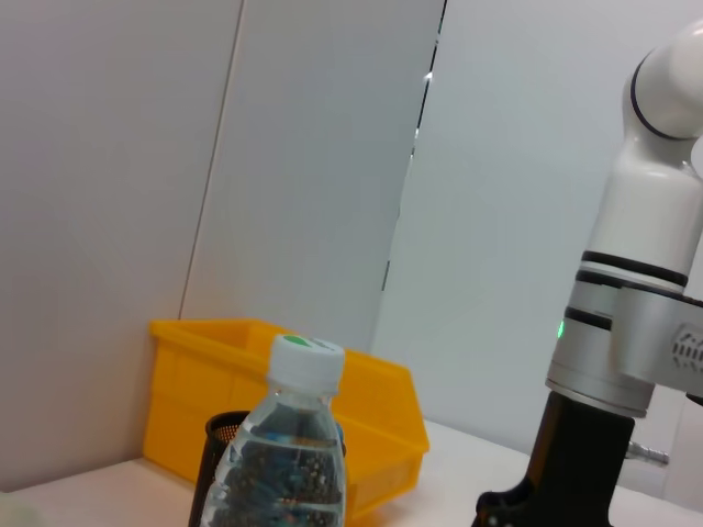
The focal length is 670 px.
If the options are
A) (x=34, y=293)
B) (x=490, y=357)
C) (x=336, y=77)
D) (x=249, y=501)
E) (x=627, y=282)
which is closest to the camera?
(x=249, y=501)

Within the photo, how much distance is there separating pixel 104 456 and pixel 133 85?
0.975 feet

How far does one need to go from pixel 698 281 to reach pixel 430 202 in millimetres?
346

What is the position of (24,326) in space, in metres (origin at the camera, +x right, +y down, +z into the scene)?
(-0.219, 0.042, 0.464)

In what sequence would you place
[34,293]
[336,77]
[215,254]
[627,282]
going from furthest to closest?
1. [336,77]
2. [215,254]
3. [34,293]
4. [627,282]

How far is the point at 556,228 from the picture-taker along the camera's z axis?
86.6 centimetres

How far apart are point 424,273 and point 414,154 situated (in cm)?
17.1

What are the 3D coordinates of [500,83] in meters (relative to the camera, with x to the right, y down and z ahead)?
(0.210, -0.244, 0.903)

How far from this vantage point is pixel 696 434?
80.1 cm

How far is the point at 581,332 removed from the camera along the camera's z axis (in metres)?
0.410

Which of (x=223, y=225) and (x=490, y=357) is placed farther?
(x=490, y=357)

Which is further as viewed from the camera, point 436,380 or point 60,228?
point 436,380

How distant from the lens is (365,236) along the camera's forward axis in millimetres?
885

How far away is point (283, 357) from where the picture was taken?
277 mm

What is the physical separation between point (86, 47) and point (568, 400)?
39.2cm

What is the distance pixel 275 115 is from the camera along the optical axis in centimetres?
66.3

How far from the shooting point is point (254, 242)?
0.677m

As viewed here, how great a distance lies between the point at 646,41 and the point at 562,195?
210 millimetres

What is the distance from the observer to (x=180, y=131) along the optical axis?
554 mm

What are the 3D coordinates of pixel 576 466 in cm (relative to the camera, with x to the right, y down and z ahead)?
(13.9, 12.0, 40.4)

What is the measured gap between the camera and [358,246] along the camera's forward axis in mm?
875

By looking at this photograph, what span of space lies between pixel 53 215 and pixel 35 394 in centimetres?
13.0

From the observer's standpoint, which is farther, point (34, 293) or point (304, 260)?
point (304, 260)
